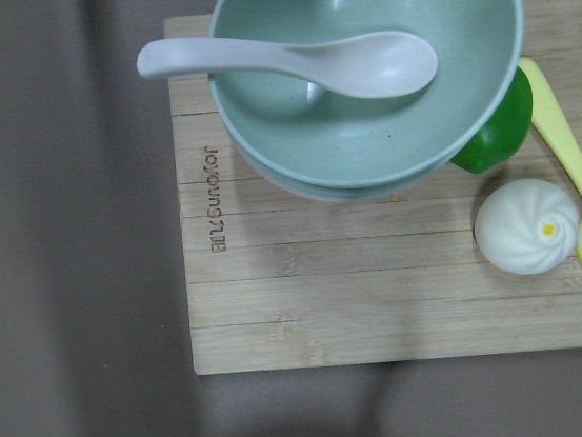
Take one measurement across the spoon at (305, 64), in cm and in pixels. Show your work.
Actual size ~ 14.8 cm
Edge pixels: (137, 64), (437, 64)
Size in the image = 437 - 137 = 300 px
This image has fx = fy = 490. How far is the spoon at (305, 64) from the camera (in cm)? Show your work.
Distance from the camera = focal length * actual size / size in the image = 490 * 14.8 / 300 = 24.2 cm
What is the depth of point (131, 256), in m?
0.345
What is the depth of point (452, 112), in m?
0.229
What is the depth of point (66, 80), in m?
0.337
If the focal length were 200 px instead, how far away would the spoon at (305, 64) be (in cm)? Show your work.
Distance from the camera = focal length * actual size / size in the image = 200 * 14.8 / 300 = 9.9 cm
